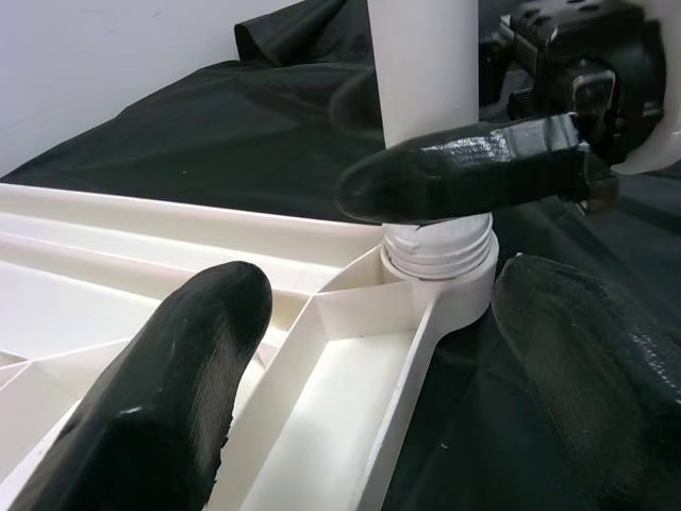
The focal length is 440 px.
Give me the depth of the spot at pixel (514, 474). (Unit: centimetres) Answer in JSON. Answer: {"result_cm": 15.7}
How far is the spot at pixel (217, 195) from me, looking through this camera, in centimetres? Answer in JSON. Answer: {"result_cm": 33.7}
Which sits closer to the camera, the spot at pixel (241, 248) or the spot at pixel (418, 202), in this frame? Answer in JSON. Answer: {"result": "spot at pixel (418, 202)"}
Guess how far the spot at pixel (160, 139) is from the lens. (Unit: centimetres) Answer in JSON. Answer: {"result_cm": 43.1}
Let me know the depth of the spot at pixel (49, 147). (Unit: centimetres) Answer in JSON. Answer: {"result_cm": 48.4}
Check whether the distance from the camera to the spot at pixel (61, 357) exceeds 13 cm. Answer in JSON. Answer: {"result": true}
